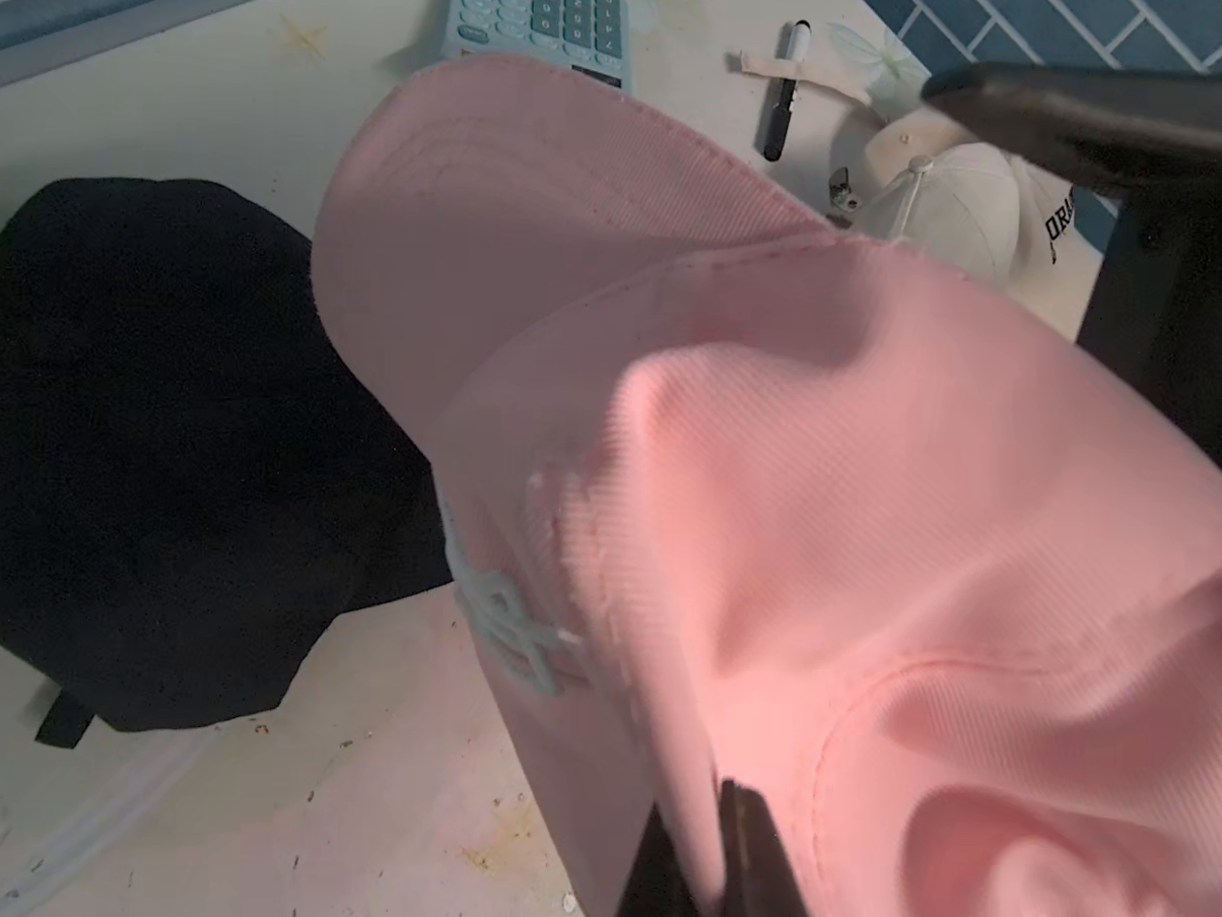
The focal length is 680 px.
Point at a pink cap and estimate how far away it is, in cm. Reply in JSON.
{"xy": [845, 562], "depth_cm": 9.2}
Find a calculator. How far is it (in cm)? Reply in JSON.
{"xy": [521, 7], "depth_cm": 45.4}
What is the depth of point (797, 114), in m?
0.554
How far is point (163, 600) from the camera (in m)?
0.228
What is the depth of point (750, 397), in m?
0.086
